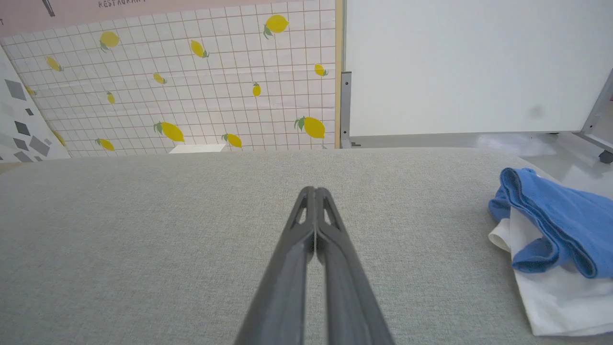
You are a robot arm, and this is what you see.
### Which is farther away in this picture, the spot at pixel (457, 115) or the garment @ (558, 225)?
The spot at pixel (457, 115)

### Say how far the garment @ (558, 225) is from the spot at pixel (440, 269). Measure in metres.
0.100m

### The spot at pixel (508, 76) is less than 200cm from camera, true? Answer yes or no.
Yes

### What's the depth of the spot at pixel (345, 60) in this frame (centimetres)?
92.7cm

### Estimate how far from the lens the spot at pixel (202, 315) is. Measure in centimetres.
19.4cm

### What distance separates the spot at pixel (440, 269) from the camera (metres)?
0.218m

